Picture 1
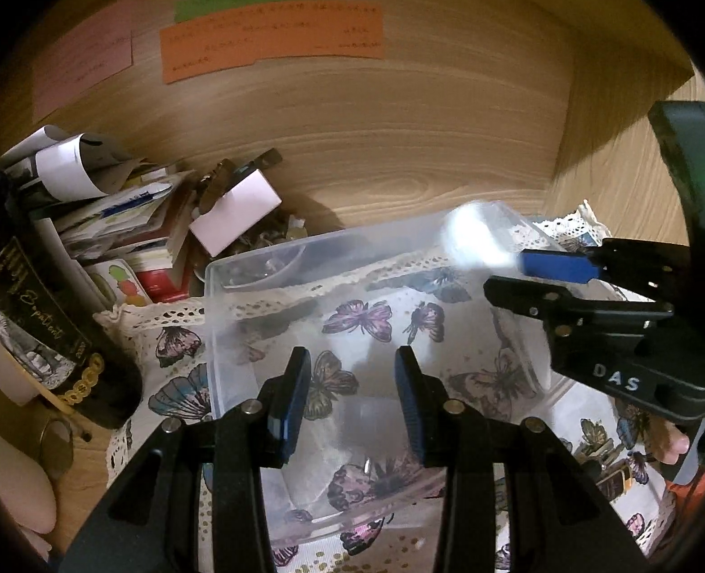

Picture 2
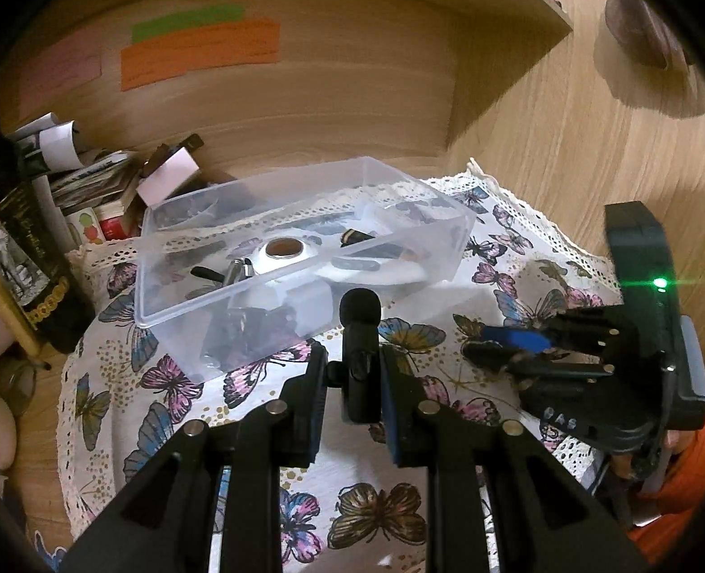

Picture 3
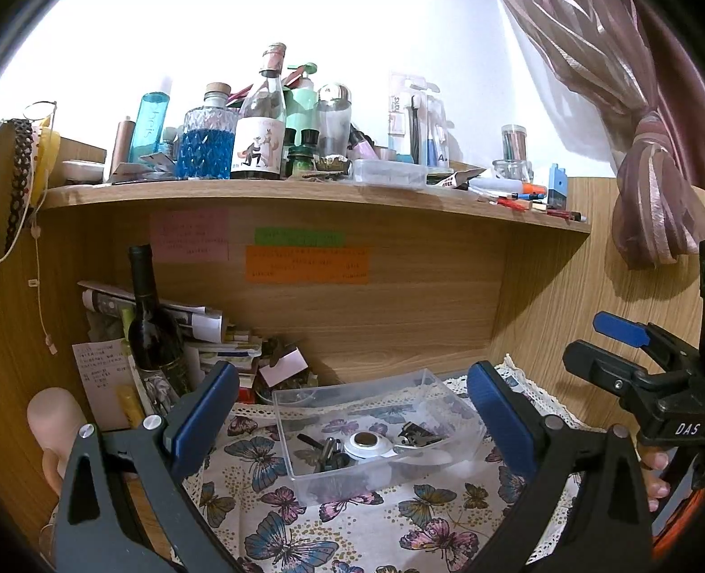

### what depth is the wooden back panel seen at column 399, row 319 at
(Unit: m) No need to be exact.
Approx. 0.52 metres

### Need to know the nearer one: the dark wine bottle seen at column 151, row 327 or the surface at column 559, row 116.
The dark wine bottle seen at column 151, row 327

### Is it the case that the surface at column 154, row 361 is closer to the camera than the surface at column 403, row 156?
Yes

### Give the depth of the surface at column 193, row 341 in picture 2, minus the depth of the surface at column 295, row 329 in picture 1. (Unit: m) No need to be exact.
-0.08 metres

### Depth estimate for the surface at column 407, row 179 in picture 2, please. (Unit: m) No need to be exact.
Approx. 0.27 metres

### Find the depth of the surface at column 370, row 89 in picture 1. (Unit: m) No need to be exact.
Approx. 0.22 metres

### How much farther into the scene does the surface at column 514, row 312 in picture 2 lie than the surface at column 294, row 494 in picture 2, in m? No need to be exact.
Approx. 0.12 metres

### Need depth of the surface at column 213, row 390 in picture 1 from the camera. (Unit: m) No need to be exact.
Approx. 0.10 metres

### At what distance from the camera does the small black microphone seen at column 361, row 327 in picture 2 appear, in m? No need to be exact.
Approx. 0.12 metres

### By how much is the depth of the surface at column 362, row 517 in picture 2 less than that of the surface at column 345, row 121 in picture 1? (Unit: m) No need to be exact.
0.13 metres

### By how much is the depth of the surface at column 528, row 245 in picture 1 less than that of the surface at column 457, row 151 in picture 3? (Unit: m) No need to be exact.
0.27 metres

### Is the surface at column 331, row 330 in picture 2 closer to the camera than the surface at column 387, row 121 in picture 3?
Yes

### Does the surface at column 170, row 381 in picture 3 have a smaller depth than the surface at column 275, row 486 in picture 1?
No

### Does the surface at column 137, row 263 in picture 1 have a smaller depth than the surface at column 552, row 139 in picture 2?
Yes

